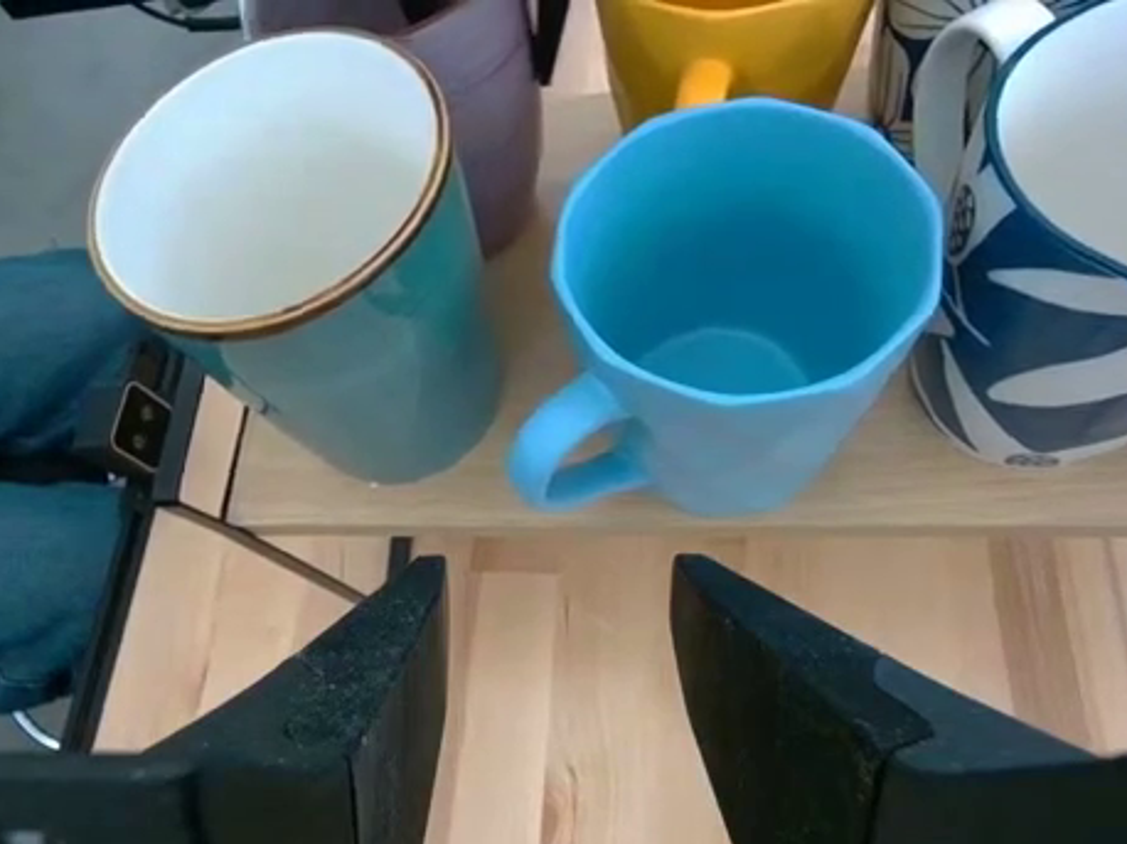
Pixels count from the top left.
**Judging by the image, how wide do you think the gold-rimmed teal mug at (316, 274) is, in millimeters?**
~90 millimeters

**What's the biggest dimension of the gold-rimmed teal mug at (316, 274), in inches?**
~5 inches

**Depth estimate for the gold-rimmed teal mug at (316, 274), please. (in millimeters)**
~191 millimeters

